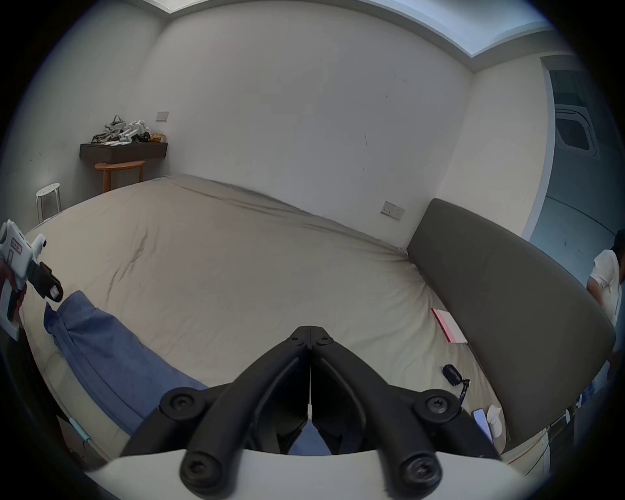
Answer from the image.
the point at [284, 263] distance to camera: 67.0 cm.
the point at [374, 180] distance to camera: 122.0 cm.
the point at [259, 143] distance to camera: 115.4 cm.
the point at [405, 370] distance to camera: 39.4 cm.
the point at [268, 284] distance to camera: 53.6 cm.
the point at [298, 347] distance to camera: 8.4 cm.
